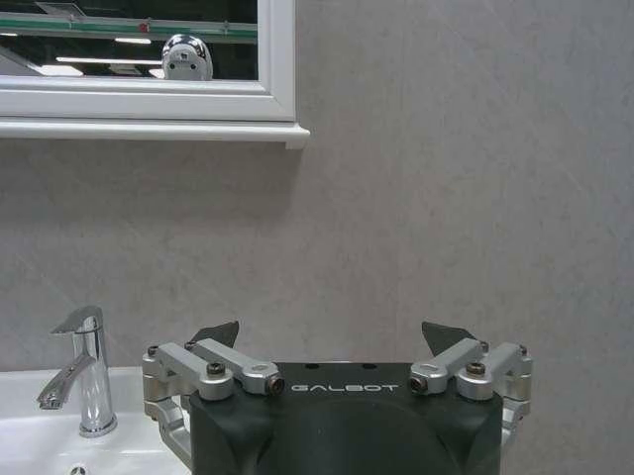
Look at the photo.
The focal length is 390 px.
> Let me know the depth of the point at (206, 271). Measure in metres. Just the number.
0.631
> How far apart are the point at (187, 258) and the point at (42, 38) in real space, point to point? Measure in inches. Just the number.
14.0
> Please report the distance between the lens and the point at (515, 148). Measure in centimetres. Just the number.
65.0
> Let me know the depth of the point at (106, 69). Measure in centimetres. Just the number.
51.1
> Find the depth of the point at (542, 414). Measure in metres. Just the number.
0.713
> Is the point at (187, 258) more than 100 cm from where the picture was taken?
no
